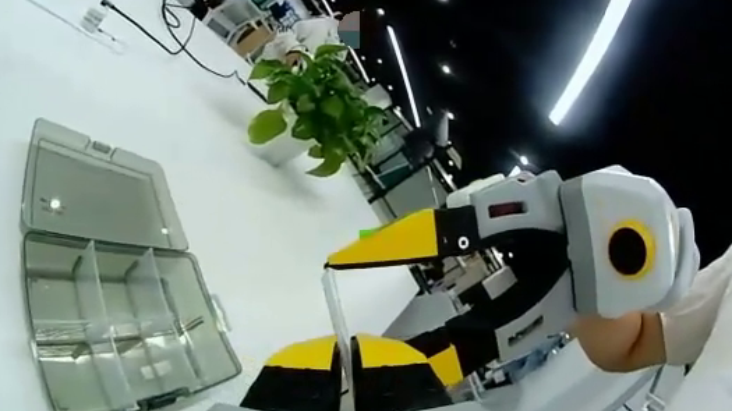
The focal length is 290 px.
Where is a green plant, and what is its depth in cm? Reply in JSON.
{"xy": [314, 89], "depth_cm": 62.2}
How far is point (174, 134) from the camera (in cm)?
39.4
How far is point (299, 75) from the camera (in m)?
0.624
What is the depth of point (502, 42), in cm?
274.6
